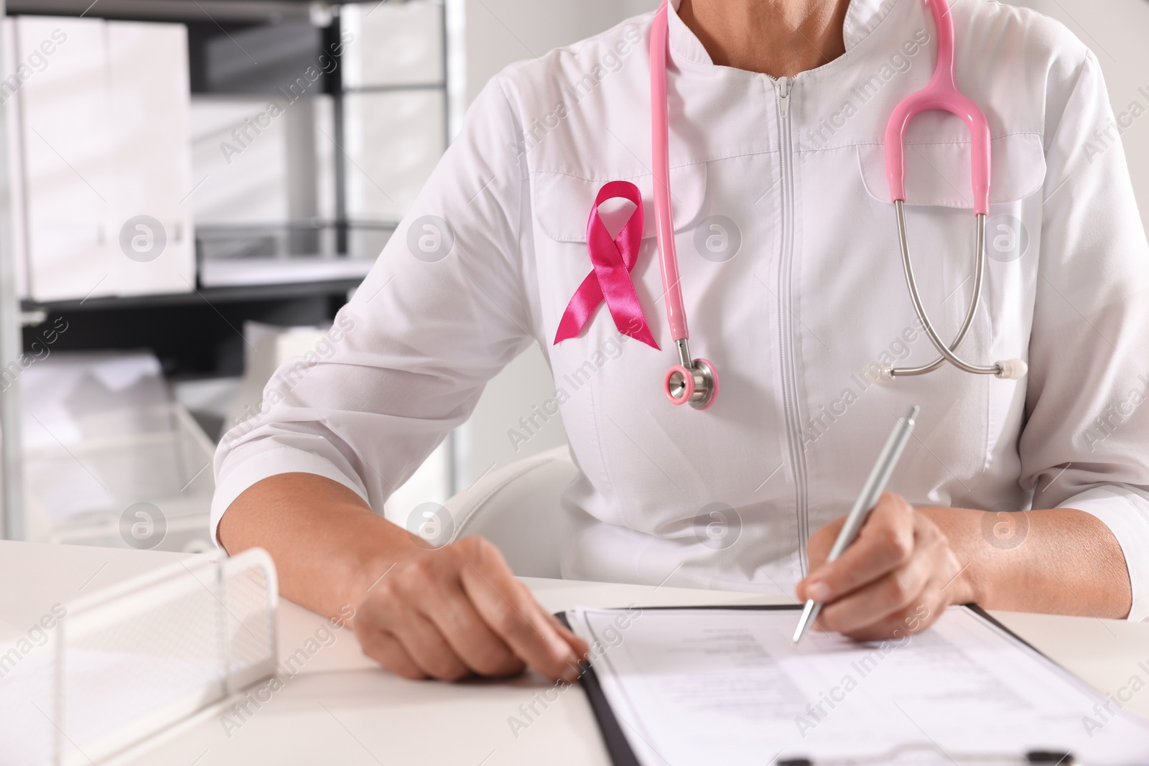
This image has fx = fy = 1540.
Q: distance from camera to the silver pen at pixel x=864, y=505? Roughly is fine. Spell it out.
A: seventy-one centimetres
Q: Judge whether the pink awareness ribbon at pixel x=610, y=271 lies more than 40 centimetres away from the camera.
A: yes
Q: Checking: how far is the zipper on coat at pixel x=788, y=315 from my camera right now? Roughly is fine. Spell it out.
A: eighty-nine centimetres
